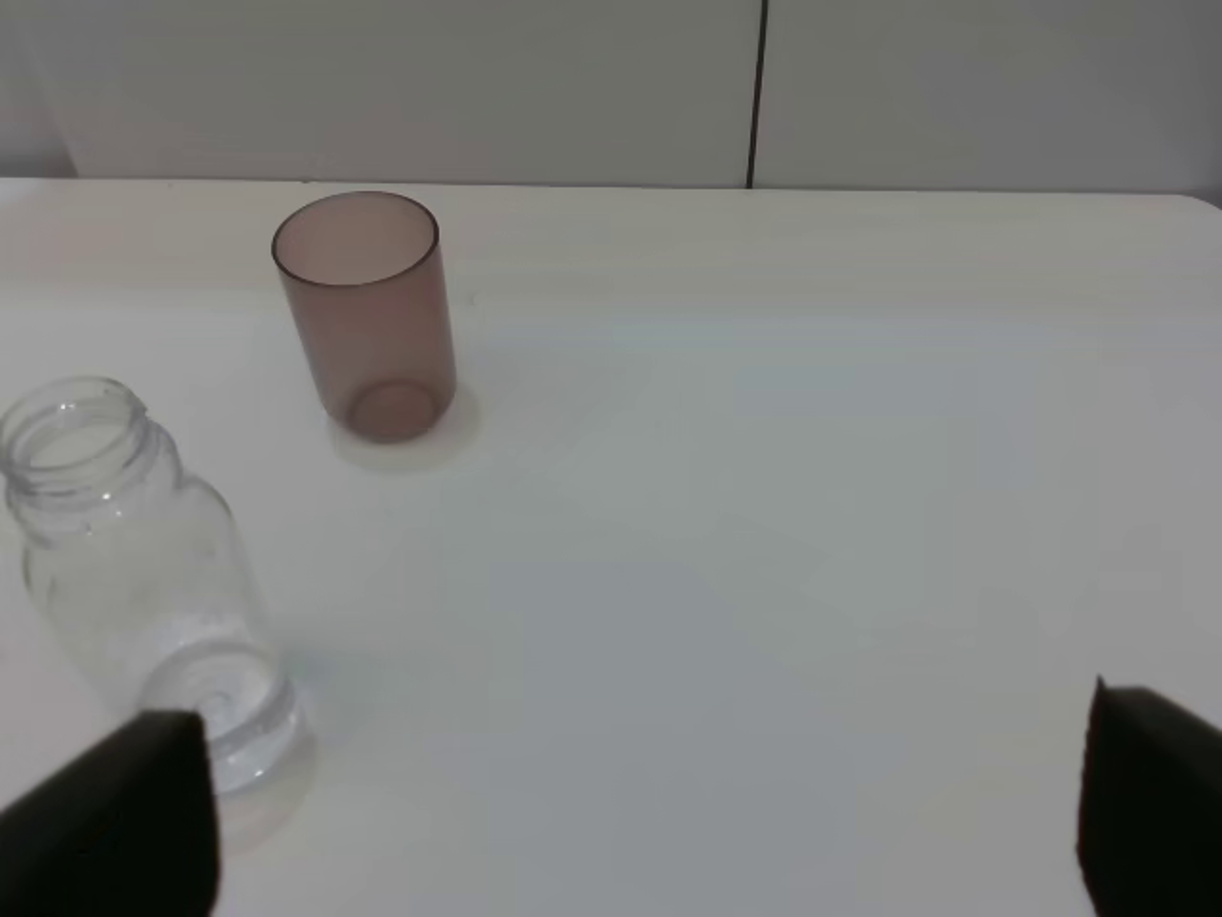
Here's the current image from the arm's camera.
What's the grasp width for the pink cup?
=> 6.5 centimetres
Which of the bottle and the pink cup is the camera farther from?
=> the pink cup
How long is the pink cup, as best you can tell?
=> 11.3 centimetres
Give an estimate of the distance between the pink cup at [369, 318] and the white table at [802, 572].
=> 20.9 centimetres
